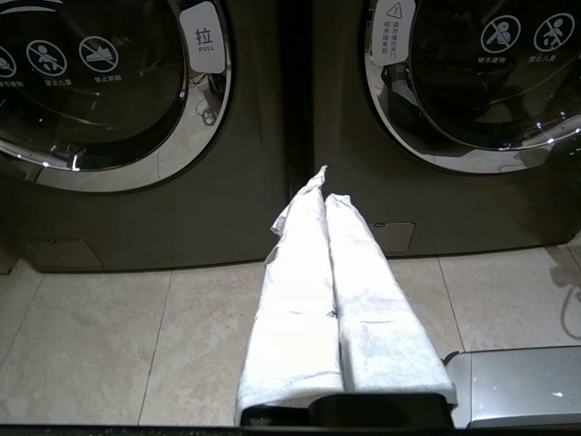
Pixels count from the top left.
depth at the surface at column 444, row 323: 34.9 inches
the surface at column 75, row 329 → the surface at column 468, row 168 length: 37.1 inches
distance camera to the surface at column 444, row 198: 32.8 inches
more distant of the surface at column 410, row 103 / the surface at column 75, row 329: the surface at column 75, row 329
